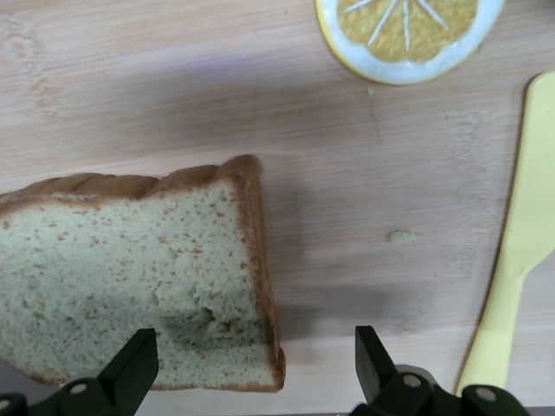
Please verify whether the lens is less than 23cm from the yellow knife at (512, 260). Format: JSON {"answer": true}
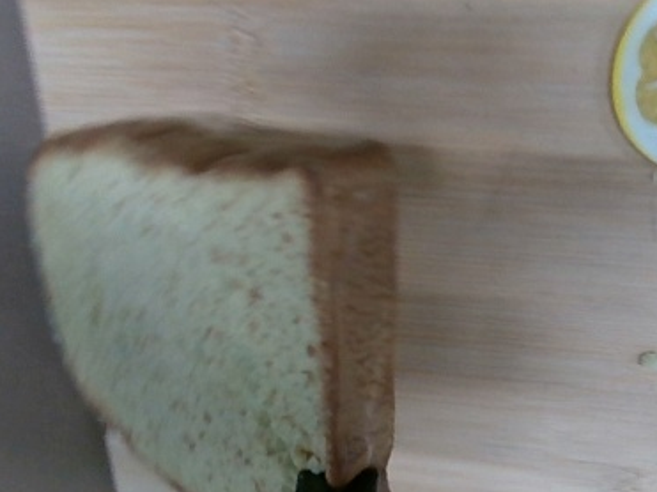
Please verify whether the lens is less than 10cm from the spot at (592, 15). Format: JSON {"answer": false}
